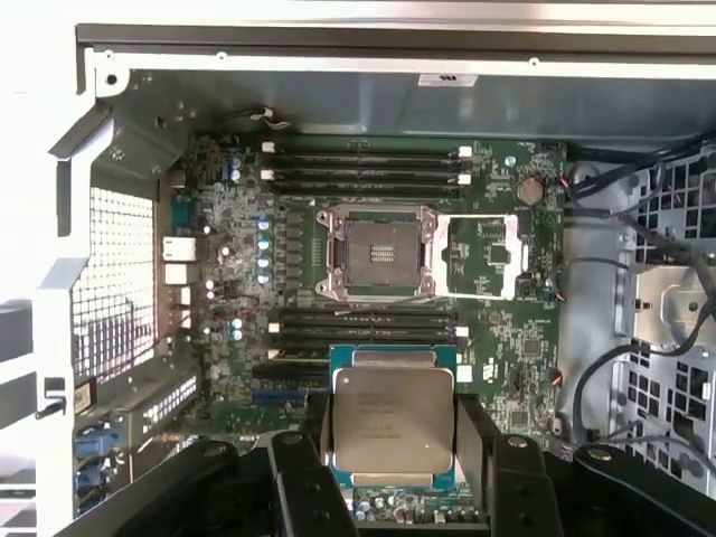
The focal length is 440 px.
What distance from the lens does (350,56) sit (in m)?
0.195

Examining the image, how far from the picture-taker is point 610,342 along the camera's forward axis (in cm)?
37.0

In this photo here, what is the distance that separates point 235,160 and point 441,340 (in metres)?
0.212

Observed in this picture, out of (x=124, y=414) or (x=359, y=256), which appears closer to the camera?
(x=124, y=414)

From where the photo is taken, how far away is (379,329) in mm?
351

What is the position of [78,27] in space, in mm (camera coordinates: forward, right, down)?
(192, -123, -108)

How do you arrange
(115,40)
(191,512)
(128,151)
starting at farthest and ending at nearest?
(128,151) → (115,40) → (191,512)

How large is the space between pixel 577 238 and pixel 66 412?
369 mm

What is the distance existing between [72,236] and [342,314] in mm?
193

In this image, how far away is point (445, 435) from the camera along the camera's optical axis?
15.7cm

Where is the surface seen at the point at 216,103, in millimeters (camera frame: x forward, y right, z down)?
(268, -87, -104)

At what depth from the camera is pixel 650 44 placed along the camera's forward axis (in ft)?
0.637

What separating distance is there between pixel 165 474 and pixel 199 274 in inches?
10.46

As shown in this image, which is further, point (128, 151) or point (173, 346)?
point (173, 346)

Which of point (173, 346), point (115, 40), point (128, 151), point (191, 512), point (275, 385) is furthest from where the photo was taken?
point (275, 385)

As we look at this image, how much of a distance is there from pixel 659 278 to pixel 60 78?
1.110 feet

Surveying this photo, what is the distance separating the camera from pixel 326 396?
0.154 metres

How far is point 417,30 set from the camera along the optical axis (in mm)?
194

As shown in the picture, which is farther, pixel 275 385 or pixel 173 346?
pixel 275 385

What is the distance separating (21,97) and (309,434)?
0.651 feet

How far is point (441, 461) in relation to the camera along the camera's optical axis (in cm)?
15.9

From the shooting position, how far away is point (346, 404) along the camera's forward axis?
0.159m

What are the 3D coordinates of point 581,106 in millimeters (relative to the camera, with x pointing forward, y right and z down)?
(266, 135, -101)
